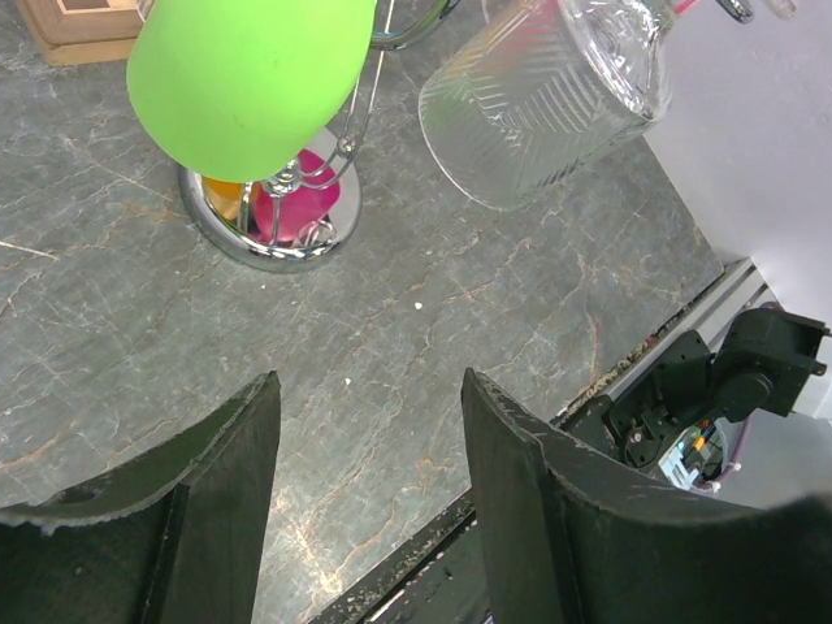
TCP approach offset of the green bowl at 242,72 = 10.7 centimeters.
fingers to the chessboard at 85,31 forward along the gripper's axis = 33.4 centimeters.
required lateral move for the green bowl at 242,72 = Left.
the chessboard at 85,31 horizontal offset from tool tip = 20.9 centimeters to the left.
